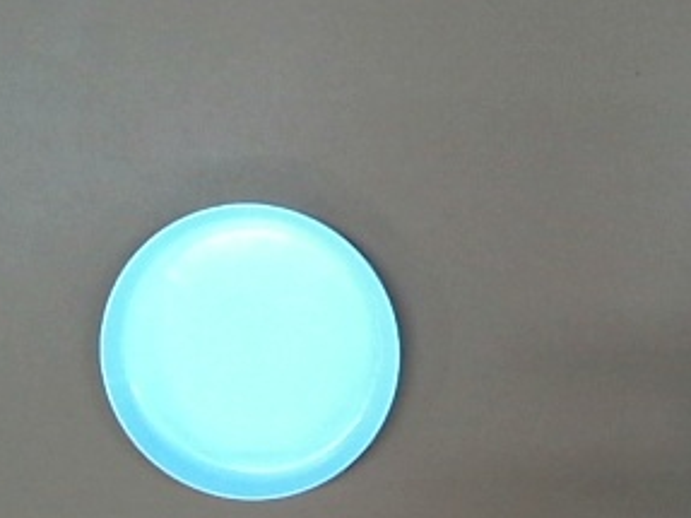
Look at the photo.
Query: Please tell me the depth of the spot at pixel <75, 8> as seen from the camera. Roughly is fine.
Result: approximately 603 mm
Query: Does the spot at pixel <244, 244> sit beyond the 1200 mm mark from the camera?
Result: no
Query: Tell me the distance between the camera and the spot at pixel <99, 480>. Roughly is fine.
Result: approximately 611 mm
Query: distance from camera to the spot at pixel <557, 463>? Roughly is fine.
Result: approximately 592 mm
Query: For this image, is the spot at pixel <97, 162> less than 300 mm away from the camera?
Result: no
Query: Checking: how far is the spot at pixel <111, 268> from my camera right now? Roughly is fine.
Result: approximately 607 mm
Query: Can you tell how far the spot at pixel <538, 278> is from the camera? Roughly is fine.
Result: approximately 590 mm
